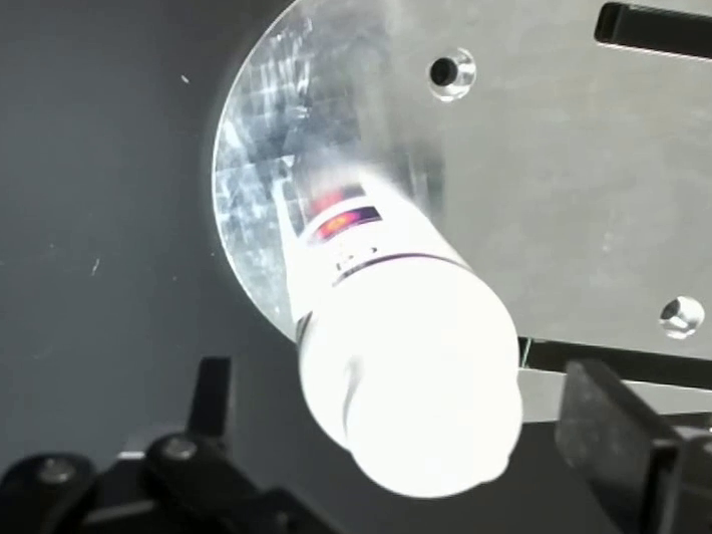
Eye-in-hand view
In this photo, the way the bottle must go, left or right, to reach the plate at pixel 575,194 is right.
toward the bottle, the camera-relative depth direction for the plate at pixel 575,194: closer
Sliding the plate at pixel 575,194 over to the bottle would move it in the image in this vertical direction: down.
